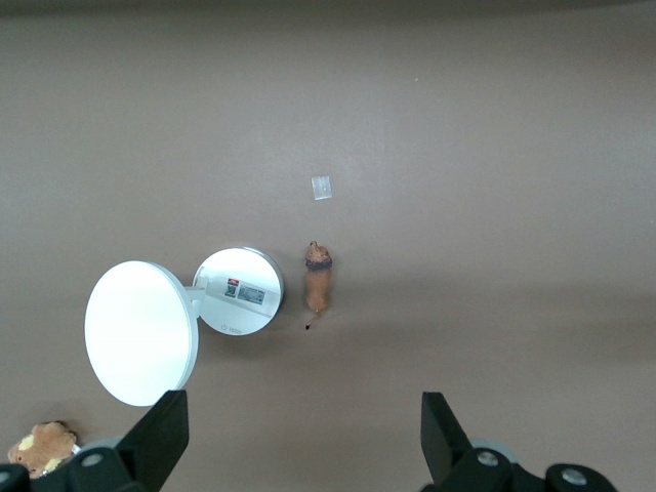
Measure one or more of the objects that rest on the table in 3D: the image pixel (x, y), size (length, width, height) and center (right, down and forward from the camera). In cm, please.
1. brown toy animal: [318, 259], [11.1, 3.1, 7.4], [-1.2, 4.9, 51.9] cm

